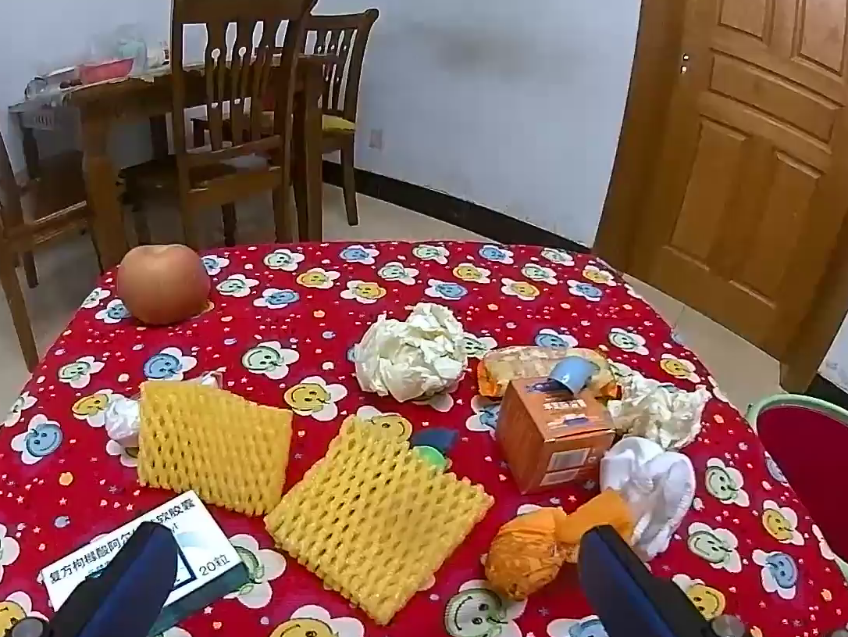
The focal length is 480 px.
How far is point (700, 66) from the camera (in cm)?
114.1
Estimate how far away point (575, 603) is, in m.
0.19
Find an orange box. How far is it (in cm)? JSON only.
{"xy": [553, 434], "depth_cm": 22.2}
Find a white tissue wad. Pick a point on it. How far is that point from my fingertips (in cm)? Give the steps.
Where the fingertips would meet: at (380, 514), depth ≈ 13.1 cm
White tissue wad: at (415, 356), depth ≈ 27.8 cm
Ahead = object depth - fingertip depth = 27.8 - 13.1 = 14.7 cm
Right of the fingertips ≈ 2.0 cm
Down from the fingertips ≈ -5.4 cm
Total distance = √(ahead² + right² + down²) = √(14.7² + 2.0² + (-5.4)²) = 15.8 cm
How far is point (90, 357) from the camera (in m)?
0.32
